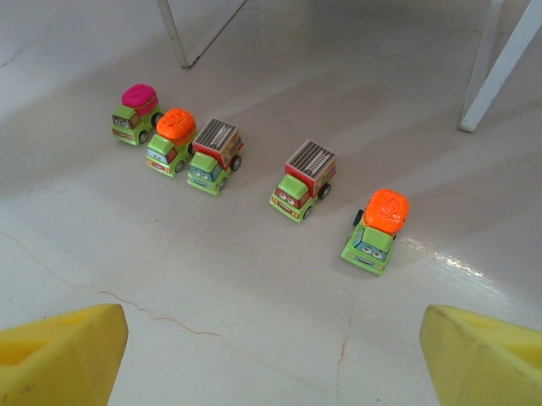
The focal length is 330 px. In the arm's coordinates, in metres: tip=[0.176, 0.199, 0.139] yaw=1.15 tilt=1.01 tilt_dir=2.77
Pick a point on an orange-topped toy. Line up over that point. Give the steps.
Orange-topped toy: at (369, 244)
Going straight down, the gripper lands at: (288, 365)
Gap right in the picture ≈ 0.053 m
Gap up in the picture ≈ 0.067 m
Picture right, in the arm's axes = (cos(yaw), sin(yaw)) = (cos(1.15), sin(1.15)) = (0.408, 0.913)
Picture up, in the arm's axes = (-sin(yaw), cos(yaw)) = (-0.913, 0.408)
Move = gap right × picture right + gap up × picture up = 0.053 × (0.408, 0.913) + 0.067 × (-0.913, 0.408) = (-0.040, 0.076) m
Target = tip + move = (0.176, 0.199) + (-0.040, 0.076) = (0.136, 0.275) m
Length of the move = √((-0.040)² + 0.076²) = 0.086 m
Lined up to begin with (within 0.02 m)? 0.086 ≥ 0.02, so no
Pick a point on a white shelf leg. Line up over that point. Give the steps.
White shelf leg: at (529, 23)
Going straight down, the gripper lands at: (288, 365)
Gap right in the picture ≈ 0.150 m
Gap up in the picture ≈ 0.176 m
Picture right, in the arm's axes = (cos(yaw), sin(yaw)) = (cos(1.15), sin(1.15)) = (0.408, 0.913)
Picture up, in the arm's axes = (-sin(yaw), cos(yaw)) = (-0.913, 0.408)
Move = gap right × picture right + gap up × picture up = 0.150 × (0.408, 0.913) + 0.176 × (-0.913, 0.408) = (-0.099, 0.209) m
Target = tip + move = (0.176, 0.199) + (-0.099, 0.209) = (0.077, 0.408) m
Length of the move = √((-0.099)² + 0.209²) = 0.231 m
Lined up to begin with (within 0.02 m)? 0.231 ≥ 0.02, so no
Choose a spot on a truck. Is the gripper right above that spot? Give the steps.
Truck: at (309, 168)
Going straight down, the gripper lands at: (288, 365)
Gap right in the picture ≈ 0.018 m
Gap up in the picture ≈ 0.121 m
Picture right, in the arm's axes = (cos(yaw), sin(yaw)) = (cos(1.15), sin(1.15)) = (0.408, 0.913)
Picture up, in the arm's axes = (-sin(yaw), cos(yaw)) = (-0.913, 0.408)
Move = gap right × picture right + gap up × picture up = 0.018 × (0.408, 0.913) + 0.121 × (-0.913, 0.408) = (-0.103, 0.066) m
Target = tip + move = (0.176, 0.199) + (-0.103, 0.066) = (0.073, 0.265) m
Length of the move = √((-0.103)² + 0.066²) = 0.122 m
Lined up (within 0.02 m)? 0.122 ≥ 0.02, so no
